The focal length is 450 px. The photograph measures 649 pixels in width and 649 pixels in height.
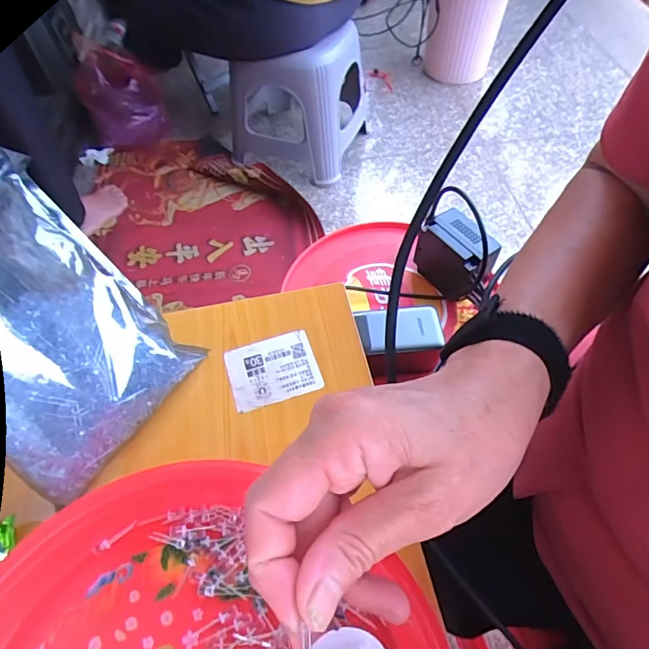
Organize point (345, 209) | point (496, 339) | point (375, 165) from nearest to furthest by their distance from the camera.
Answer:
point (496, 339), point (345, 209), point (375, 165)

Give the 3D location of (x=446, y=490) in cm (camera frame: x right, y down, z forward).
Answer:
(4.3, 5.9, 16.0)

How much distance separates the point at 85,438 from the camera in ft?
0.82

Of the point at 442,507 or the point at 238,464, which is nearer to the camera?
the point at 442,507

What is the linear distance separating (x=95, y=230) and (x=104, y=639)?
1.07m

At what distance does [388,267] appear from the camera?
0.57 m

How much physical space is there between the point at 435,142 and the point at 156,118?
2.516 feet

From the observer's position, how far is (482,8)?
1290 millimetres

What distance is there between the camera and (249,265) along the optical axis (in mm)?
1032

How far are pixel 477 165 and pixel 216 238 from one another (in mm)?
722

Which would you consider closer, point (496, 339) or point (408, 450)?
point (408, 450)

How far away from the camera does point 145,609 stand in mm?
231

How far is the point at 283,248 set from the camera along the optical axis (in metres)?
1.06

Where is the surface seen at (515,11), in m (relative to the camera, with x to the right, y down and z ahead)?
(0.698, -1.145, 1.653)

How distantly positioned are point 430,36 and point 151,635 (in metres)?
1.59

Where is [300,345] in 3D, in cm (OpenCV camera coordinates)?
(-1.7, 1.5, 31.9)

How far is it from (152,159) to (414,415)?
131.3cm

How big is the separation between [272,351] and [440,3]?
1400 mm

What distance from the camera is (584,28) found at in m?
1.58

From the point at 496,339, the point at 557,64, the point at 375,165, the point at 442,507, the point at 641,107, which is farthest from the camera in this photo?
the point at 557,64

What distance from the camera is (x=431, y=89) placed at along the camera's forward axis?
149.8 centimetres

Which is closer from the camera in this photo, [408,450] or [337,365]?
[408,450]

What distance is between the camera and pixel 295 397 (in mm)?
297
